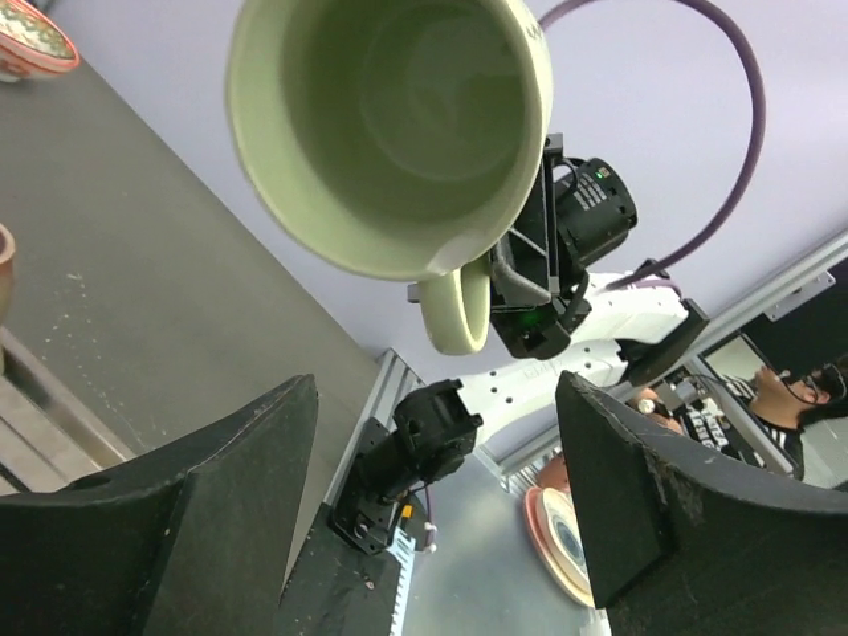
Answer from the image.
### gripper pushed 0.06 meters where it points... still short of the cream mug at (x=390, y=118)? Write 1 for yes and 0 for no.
1

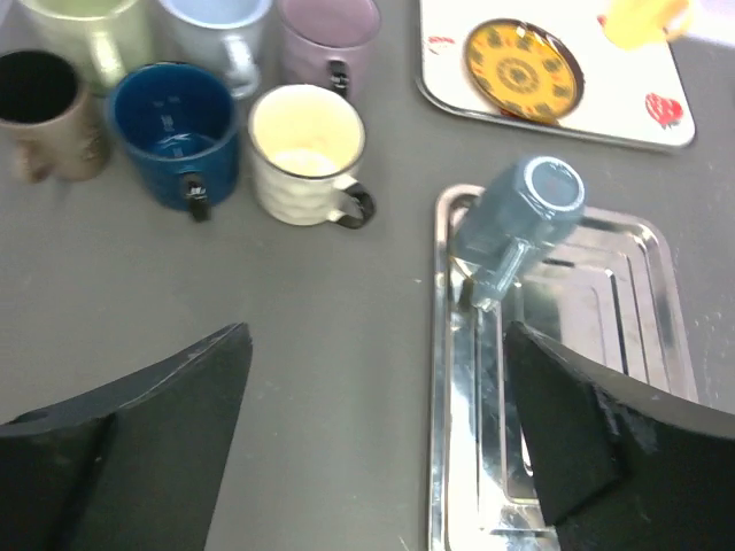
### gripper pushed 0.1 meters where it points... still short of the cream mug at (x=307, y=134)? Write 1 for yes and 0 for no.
1

